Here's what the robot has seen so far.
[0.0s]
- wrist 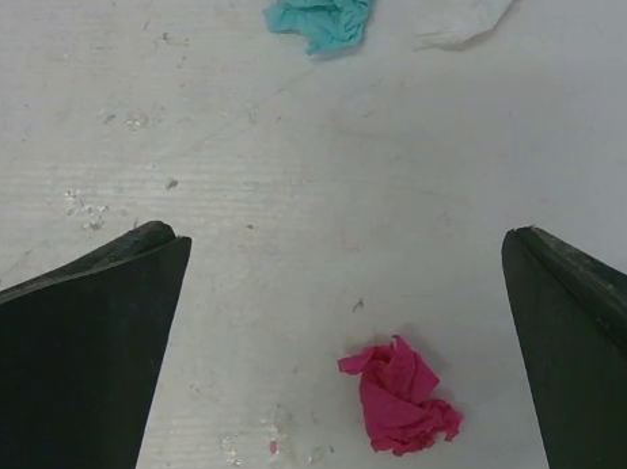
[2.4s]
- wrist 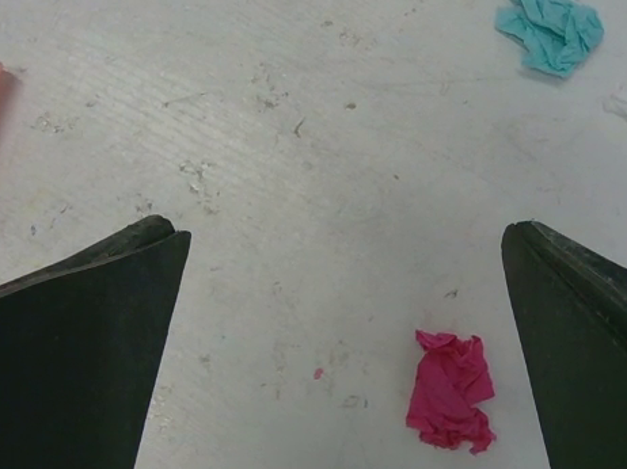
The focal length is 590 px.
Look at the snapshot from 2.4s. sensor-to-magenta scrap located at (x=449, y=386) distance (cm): 26.5
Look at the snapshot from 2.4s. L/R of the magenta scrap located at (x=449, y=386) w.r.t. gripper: right
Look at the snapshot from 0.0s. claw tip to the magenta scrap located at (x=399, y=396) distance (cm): 14.2
